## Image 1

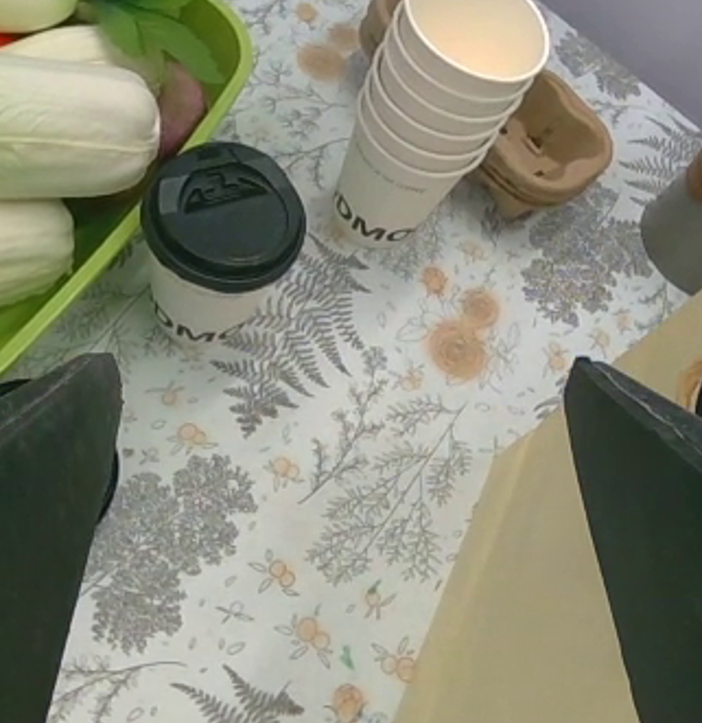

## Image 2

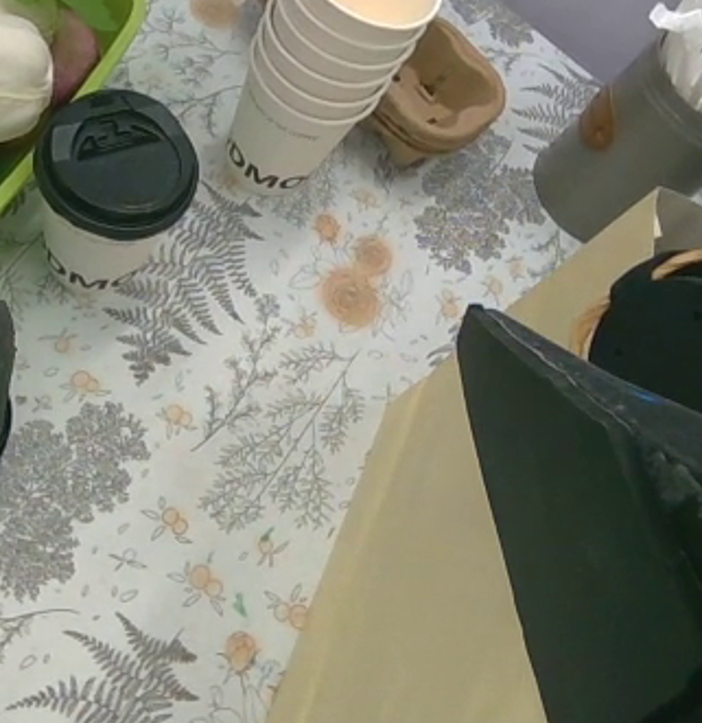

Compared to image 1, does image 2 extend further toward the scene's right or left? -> right
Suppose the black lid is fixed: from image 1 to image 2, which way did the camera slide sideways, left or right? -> right
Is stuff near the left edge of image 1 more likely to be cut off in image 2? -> yes
